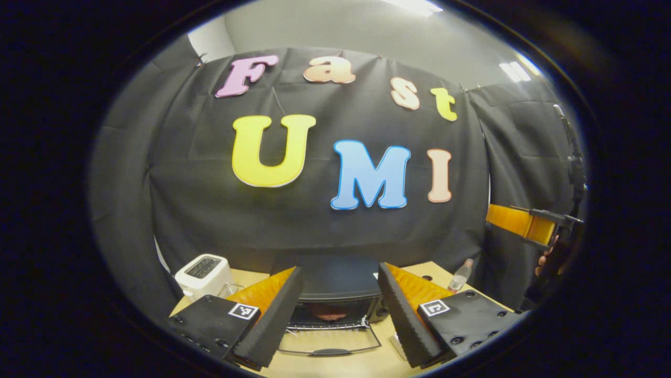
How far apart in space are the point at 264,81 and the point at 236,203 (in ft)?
2.157

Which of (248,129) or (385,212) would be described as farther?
(385,212)

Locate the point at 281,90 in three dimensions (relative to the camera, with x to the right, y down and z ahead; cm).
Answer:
(-25.0, -52.7, 60.7)

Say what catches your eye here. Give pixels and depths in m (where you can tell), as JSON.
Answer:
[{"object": "wooden counter", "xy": [335, 362]}, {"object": "electric oven", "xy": [335, 294], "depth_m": 0.333}, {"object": "wire rack", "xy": [327, 325]}]

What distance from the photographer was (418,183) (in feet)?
2.429

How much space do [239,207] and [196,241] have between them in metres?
0.336

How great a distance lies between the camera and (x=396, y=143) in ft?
2.345

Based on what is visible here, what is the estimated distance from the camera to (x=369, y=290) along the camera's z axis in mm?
350

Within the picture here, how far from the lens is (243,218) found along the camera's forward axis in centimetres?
61.0

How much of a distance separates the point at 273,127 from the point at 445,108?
96.7 cm

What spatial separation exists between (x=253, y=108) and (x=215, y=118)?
19.7 cm

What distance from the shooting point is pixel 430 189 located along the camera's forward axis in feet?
2.482

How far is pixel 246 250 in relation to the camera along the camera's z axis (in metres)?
0.626

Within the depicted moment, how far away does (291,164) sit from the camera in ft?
2.091

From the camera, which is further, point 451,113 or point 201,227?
point 451,113

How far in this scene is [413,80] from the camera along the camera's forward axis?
26.67 inches

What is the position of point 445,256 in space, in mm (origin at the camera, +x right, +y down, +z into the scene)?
(701, 469, 826)

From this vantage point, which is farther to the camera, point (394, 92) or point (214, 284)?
point (394, 92)
